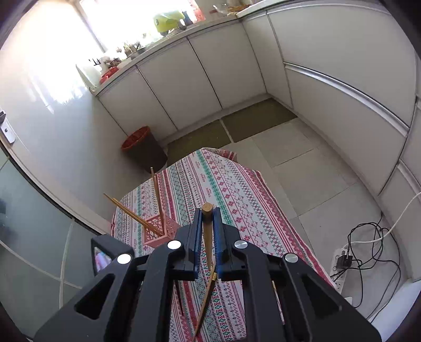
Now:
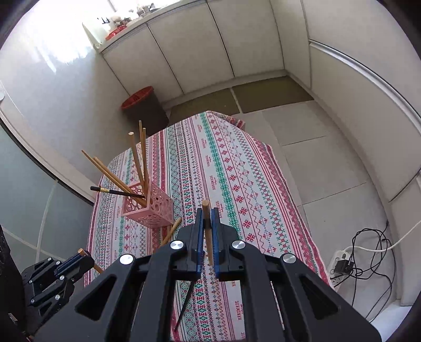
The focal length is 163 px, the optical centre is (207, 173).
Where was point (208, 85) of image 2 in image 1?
[199, 120]
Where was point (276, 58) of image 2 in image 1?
[258, 84]
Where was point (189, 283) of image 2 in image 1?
[205, 292]
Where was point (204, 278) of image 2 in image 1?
[218, 287]
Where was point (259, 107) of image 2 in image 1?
[248, 134]
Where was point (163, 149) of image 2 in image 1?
[169, 186]
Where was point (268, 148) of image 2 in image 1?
[257, 174]
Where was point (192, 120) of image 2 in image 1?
[190, 158]
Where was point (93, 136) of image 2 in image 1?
[100, 177]
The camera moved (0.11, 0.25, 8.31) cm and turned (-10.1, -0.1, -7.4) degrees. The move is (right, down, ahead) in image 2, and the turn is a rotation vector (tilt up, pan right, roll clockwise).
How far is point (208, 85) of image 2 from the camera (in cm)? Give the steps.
In image 1: (199, 120)
Lens distortion: too large to triangulate
Depth ~ 110.1 cm
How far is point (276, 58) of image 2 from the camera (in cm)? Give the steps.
In image 1: (258, 84)
Lens distortion: too large to triangulate
Depth ~ 88.8 cm
